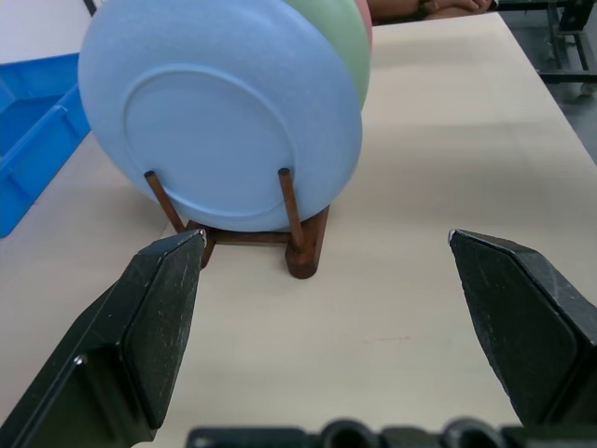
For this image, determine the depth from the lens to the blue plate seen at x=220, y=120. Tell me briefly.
207 millimeters, roughly.

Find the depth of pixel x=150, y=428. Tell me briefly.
Estimated at 69 millimeters.

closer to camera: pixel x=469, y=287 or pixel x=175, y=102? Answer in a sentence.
Pixel x=469, y=287 is closer to the camera.

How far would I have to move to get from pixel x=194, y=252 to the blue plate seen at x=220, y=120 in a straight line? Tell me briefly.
Around 132 millimeters, point to point.

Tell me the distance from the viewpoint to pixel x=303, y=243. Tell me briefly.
Close to 265 millimeters.

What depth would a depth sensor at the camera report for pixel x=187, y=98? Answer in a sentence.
I'd say 199 millimeters.

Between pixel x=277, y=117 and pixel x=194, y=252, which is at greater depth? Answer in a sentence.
Pixel x=277, y=117 is farther.

